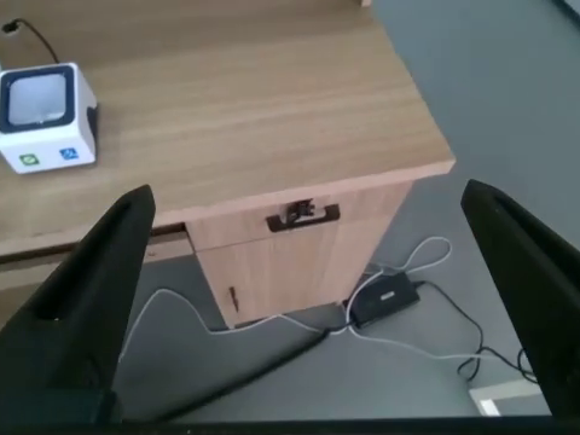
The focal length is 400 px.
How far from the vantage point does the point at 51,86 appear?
447 millimetres

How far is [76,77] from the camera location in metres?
0.46

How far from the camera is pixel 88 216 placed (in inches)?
17.42

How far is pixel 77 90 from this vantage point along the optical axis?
17.82 inches

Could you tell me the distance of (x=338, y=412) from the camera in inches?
40.11

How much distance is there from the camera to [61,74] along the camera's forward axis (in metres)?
0.45

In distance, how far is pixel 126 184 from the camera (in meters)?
0.47
